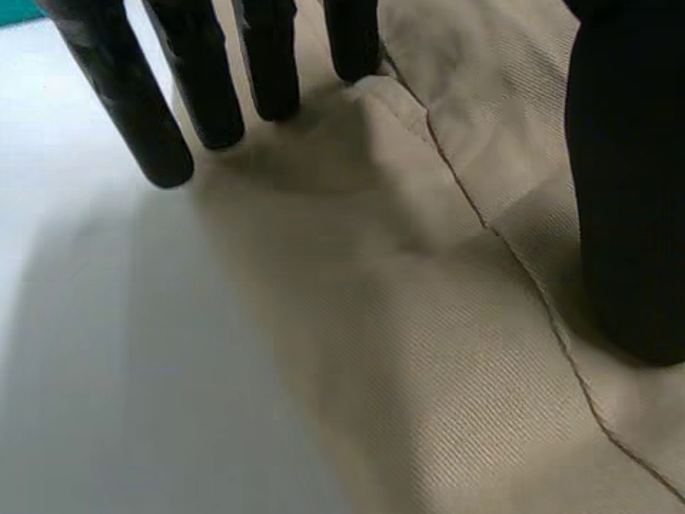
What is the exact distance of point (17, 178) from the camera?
19.5 centimetres

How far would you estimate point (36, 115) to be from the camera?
0.225 meters

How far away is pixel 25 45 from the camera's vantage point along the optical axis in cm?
27.0

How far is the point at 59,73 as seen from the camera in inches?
9.97

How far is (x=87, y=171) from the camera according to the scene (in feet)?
0.651

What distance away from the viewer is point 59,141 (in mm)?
213
